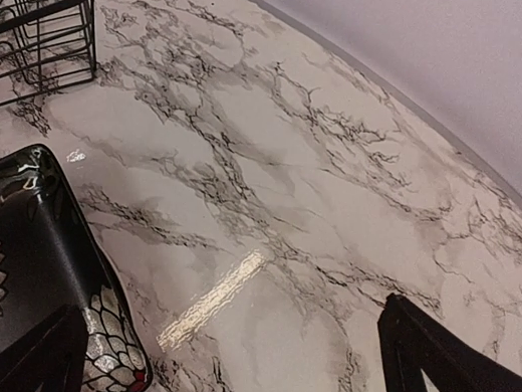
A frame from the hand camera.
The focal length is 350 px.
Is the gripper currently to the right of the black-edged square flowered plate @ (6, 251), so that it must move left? yes
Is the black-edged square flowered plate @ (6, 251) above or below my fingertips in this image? above
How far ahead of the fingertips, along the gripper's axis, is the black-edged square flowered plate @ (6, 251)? 94 mm
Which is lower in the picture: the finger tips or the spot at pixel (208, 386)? the spot at pixel (208, 386)
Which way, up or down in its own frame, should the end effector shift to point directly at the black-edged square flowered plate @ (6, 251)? down
